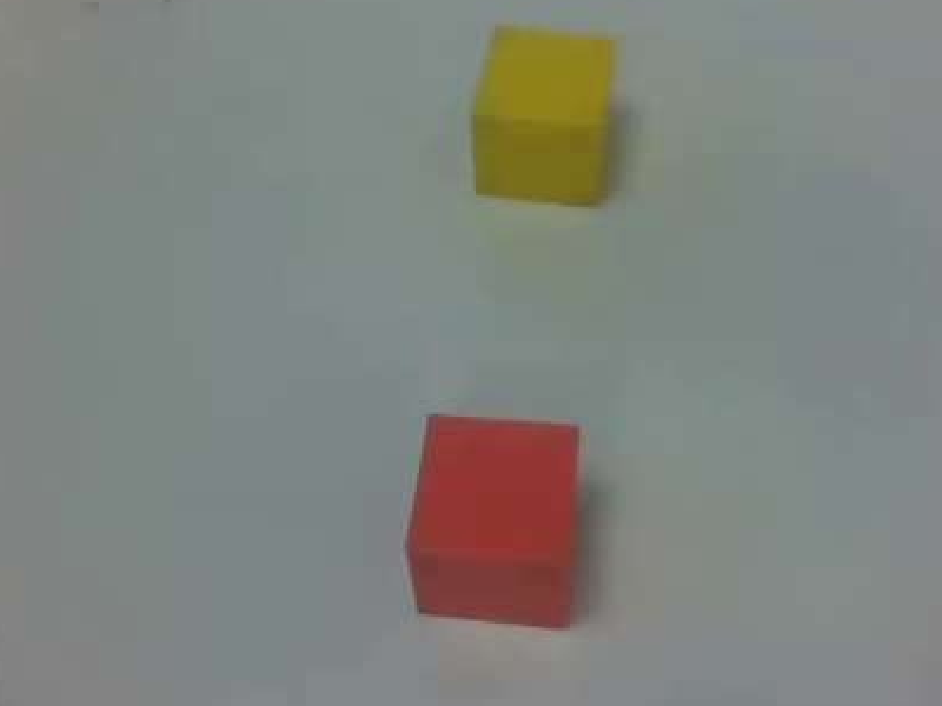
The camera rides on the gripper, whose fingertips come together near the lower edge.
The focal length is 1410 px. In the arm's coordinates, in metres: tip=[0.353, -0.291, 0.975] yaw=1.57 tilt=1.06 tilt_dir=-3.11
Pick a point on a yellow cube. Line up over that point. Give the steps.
Yellow cube: at (545, 111)
Spot straight below the gripper: below the image
Gap right in the image ≈ 0.021 m
Gap up in the image ≈ 0.272 m
Image right, in the arm's axes = (cos(yaw), sin(yaw)) = (cos(1.57), sin(1.57)) = (0.001, 1.000)
Image up, in the arm's axes = (-sin(yaw), cos(yaw)) = (-1.000, 0.001)
Move = gap right * image right + gap up * image up = 0.021 * (0.001, 1.000) + 0.272 * (-1.000, 0.001) = (-0.272, 0.021) m
New position = tip + move = (0.353, -0.291) + (-0.272, 0.021) = (0.081, -0.270) m
Distance to move = sqrt((-0.272)^2 + 0.021^2) = 0.273 m
Lined up before the move (within 0.02 m)? 0.273 >= 0.02, so no
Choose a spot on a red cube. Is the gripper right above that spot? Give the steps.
Red cube: at (495, 518)
Spot straight below the gripper: below the image
Gap right in the image ≈ 0.002 m
Gap up in the image ≈ 0.131 m
Image right, in the arm's axes = (cos(yaw), sin(yaw)) = (cos(1.57), sin(1.57)) = (0.001, 1.000)
Image up, in the arm's axes = (-sin(yaw), cos(yaw)) = (-1.000, 0.001)
Move = gap right * image right + gap up * image up = 0.002 * (0.001, 1.000) + 0.131 * (-1.000, 0.001) = (-0.131, 0.002) m
New position = tip + move = (0.353, -0.291) + (-0.131, 0.002) = (0.222, -0.289) m
Distance to move = sqrt((-0.131)^2 + 0.002^2) = 0.131 m
Lined up (within 0.02 m)? 0.131 >= 0.02, so no
